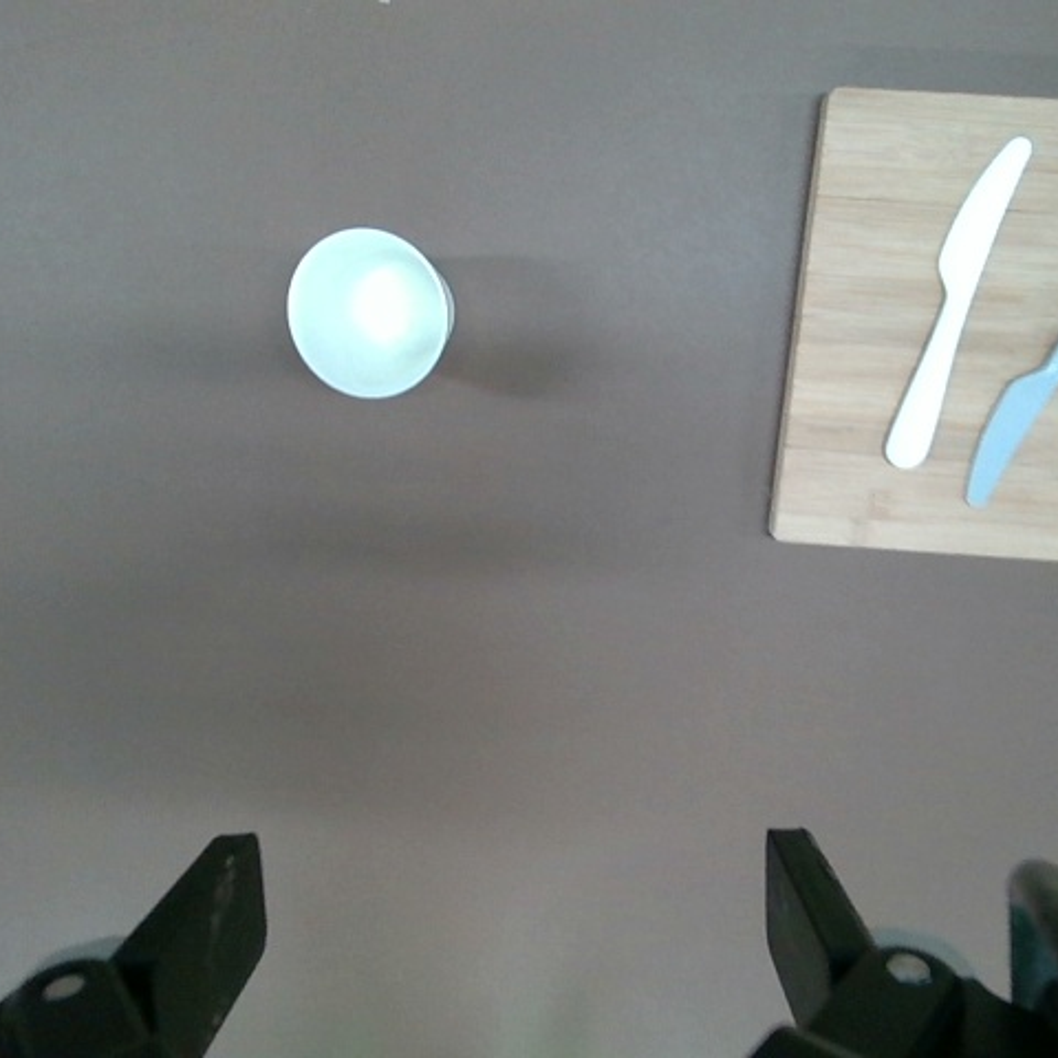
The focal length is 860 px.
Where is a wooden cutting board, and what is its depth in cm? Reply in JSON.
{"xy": [1026, 331], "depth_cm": 44.6}
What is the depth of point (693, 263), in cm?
45.6
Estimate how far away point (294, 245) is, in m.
0.464
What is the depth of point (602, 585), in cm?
50.7
